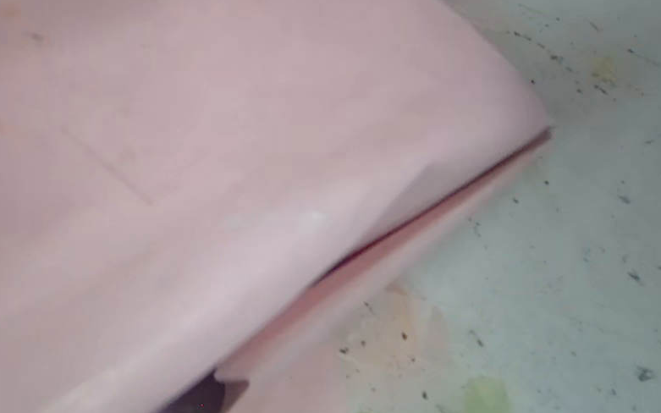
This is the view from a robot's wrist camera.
> Is the spot at pixel x=581, y=241 or the spot at pixel x=303, y=77 the nearer one?
spot at pixel x=303, y=77
> Is the spot at pixel x=257, y=407 or the spot at pixel x=479, y=239 the nearer one?
spot at pixel x=257, y=407
> Is the spot at pixel x=249, y=22 or the spot at pixel x=652, y=188 the nearer one?
spot at pixel x=249, y=22
> Determine the distance from the spot at pixel x=303, y=77 to the spot at pixel x=479, y=239. Answer in meters.
0.131
> Could you work out the distance between the spot at pixel x=257, y=407 and the spot at pixel x=652, y=188, in meters?
0.202
> Compute the norm of the vector from the spot at pixel x=581, y=241 to the spot at pixel x=249, y=22. Answer in meters.
0.173
